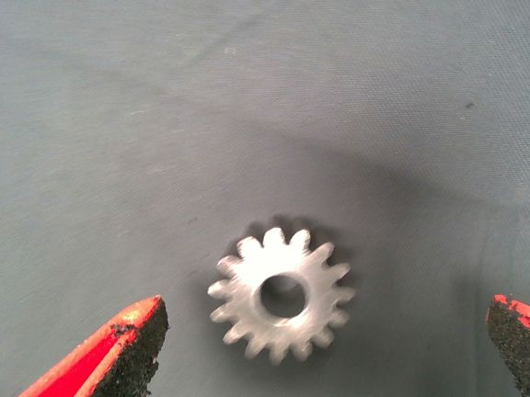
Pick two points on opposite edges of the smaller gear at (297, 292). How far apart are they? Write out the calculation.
True span ≈ 3.9 cm
Endpoints: (225, 301), (350, 287)
Span in pixels = √((350 - 225)² + (301 - 287)²) = 126 px
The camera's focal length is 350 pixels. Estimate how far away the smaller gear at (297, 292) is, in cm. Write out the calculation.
Depth = focal length × true span / span in pixels = 350 × 3.9 / 126 = 10.8 cm
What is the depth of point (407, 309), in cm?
13.2
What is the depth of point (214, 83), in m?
0.12
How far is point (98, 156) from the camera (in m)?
0.12
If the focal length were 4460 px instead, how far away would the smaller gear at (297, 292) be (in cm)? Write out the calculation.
Depth = focal length × true span / span in pixels = 4460 × 3.9 / 126 = 138.0 cm
